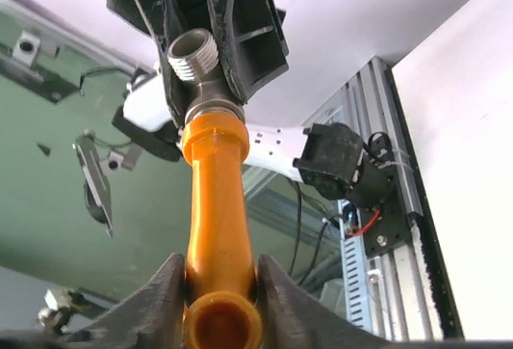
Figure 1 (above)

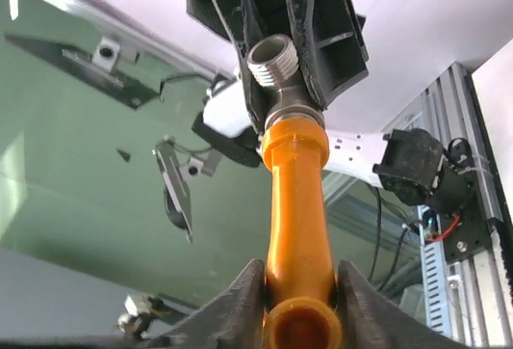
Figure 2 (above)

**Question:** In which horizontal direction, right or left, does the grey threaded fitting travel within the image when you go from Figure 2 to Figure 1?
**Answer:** left

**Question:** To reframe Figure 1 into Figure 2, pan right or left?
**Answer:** left

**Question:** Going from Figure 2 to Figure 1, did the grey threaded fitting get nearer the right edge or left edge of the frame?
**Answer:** left edge

